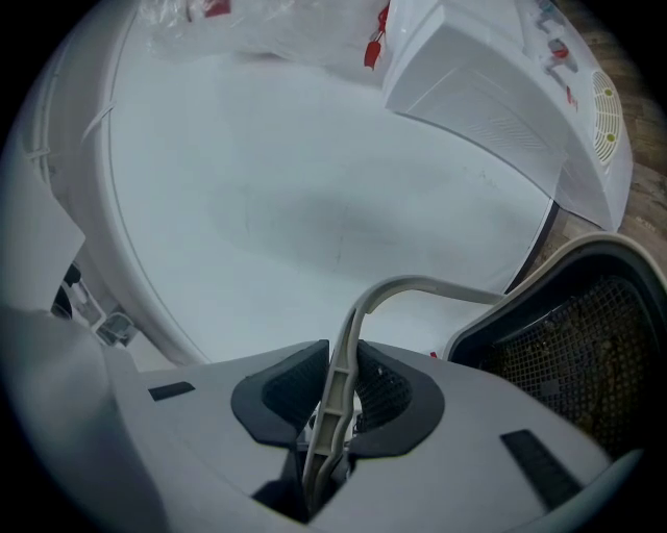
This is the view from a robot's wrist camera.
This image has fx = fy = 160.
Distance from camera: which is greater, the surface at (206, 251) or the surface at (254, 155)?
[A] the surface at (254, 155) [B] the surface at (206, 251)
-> [B]
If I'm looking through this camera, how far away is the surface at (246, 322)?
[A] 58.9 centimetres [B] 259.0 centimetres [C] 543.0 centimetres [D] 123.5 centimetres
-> [A]
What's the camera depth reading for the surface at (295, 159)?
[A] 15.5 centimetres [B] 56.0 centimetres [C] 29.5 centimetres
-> [C]
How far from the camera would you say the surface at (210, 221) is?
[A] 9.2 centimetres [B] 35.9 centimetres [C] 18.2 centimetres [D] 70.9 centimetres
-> [B]
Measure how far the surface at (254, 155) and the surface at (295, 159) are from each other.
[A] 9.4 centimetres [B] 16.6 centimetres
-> [A]
